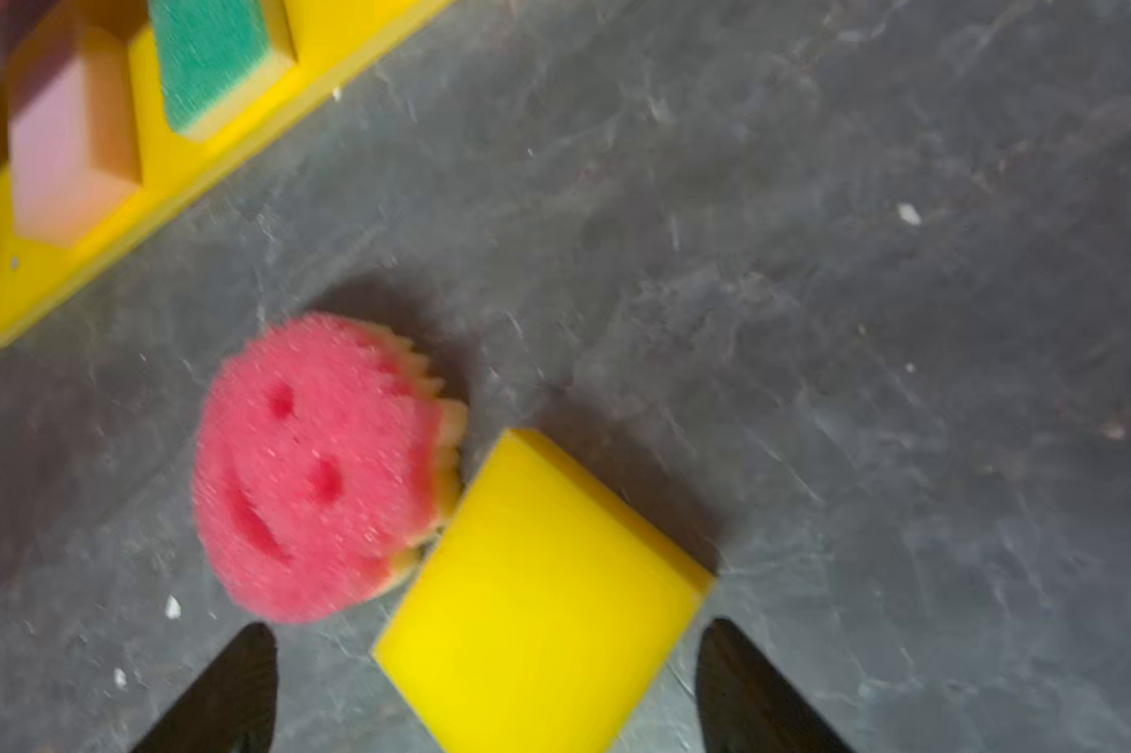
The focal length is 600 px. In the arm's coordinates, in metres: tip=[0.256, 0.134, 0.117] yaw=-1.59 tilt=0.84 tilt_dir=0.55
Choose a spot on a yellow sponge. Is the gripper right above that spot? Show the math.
Yellow sponge: at (551, 604)
Where the gripper would land: (619, 571)
Offset right in the image ≈ -0.020 m
Offset up in the image ≈ -0.009 m
Image right, in the arm's axes = (cos(yaw), sin(yaw)) = (cos(-1.59), sin(-1.59)) = (-0.019, -1.000)
Image up, in the arm's axes = (-sin(yaw), cos(yaw)) = (1.000, -0.019)
Move = offset right × image right + offset up × image up = -0.020 × (-0.019, -1.000) + (-0.009) × (1.000, -0.019) = (-0.009, 0.020) m
New position = tip + move = (0.256, 0.134) + (-0.009, 0.020) = (0.247, 0.154) m
Length of the move = √((-0.009)² + 0.020²) = 0.022 m
Lined up (within 0.02 m)? 0.022 ≥ 0.02, so no
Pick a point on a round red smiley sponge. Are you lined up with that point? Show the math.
Round red smiley sponge: at (326, 464)
Where the gripper would land: (619, 571)
Offset right in the image ≈ -0.100 m
Offset up in the image ≈ 0.026 m
Image right, in the arm's axes = (cos(yaw), sin(yaw)) = (cos(-1.59), sin(-1.59)) = (-0.019, -1.000)
Image up, in the arm's axes = (-sin(yaw), cos(yaw)) = (1.000, -0.019)
Move = offset right × image right + offset up × image up = -0.100 × (-0.019, -1.000) + 0.026 × (1.000, -0.019) = (0.028, 0.100) m
New position = tip + move = (0.256, 0.134) + (0.028, 0.100) = (0.284, 0.234) m
Length of the move = √(0.028² + 0.100²) = 0.104 m
Lined up (within 0.02 m)? 0.104 ≥ 0.02, so no
